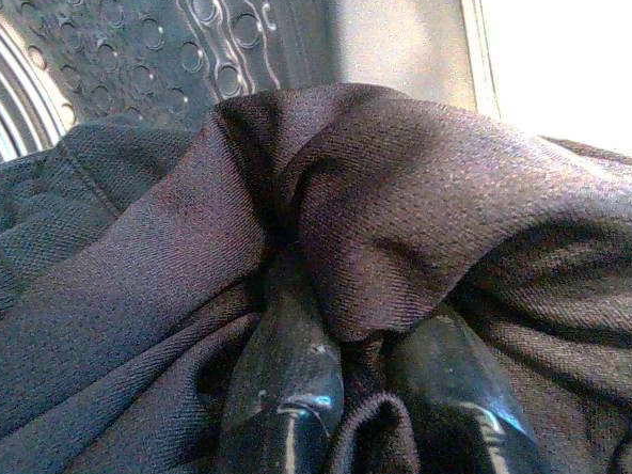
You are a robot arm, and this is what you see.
* **depth reading for pixel (287, 80) (cm):** 28.9
* **perforated drum wall position in the image:** (185, 40)
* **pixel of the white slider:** White slider not visible.
* **depth reading for pixel (162, 275) (cm):** 8.1
